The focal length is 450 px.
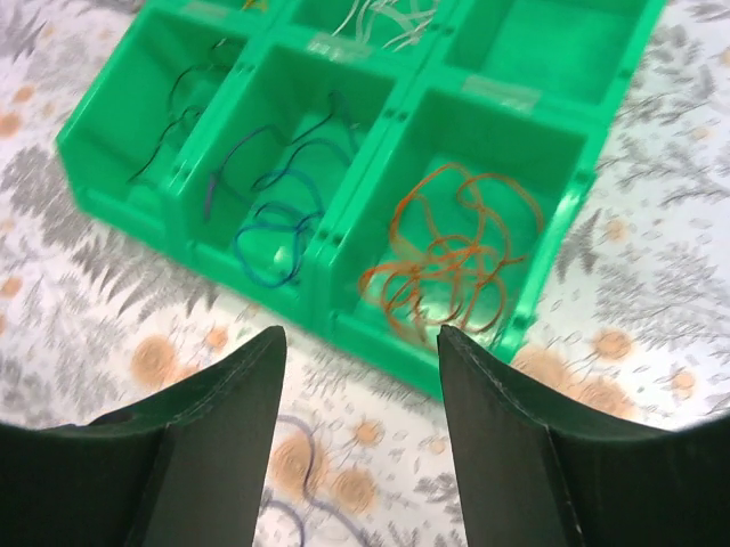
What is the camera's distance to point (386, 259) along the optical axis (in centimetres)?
33.2

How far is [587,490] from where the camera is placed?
53mm

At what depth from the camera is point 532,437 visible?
6.7 centimetres

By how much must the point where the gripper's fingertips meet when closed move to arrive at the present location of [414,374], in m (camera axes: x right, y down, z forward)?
(0.032, 0.040, 0.128)

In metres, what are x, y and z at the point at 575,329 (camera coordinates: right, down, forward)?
(0.141, 0.035, 0.300)

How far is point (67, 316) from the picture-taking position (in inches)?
15.27

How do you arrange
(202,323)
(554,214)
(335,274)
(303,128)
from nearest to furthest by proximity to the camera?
(554,214) < (335,274) < (202,323) < (303,128)

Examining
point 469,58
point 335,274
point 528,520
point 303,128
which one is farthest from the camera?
point 303,128

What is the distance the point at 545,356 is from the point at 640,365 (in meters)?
0.058

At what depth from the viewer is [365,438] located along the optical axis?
0.309m

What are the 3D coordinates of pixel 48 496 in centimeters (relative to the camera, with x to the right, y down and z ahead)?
(-3.2, 2.2, 4.4)

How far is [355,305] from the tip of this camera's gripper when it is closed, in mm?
171

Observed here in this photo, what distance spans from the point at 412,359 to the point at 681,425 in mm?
171

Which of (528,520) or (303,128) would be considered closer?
(528,520)

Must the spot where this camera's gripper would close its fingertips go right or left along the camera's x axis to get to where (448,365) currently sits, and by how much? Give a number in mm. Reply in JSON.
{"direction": "right", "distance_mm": 26}

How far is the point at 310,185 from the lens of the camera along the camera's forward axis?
36.4cm

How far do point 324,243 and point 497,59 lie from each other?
0.752 feet

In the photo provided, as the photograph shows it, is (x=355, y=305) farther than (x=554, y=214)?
Yes

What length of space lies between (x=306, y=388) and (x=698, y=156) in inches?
12.83

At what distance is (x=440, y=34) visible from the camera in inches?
11.50

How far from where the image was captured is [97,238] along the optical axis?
15.90 inches

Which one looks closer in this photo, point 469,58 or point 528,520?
point 528,520

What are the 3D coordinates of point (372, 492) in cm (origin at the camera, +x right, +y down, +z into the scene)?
(0.5, 14.4, 29.8)

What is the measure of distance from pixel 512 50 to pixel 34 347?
18.83 inches

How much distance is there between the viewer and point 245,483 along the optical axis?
102mm

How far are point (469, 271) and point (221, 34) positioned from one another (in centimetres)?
25.9

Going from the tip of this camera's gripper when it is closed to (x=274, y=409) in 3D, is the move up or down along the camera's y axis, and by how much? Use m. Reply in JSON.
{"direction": "down", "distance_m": 0.019}
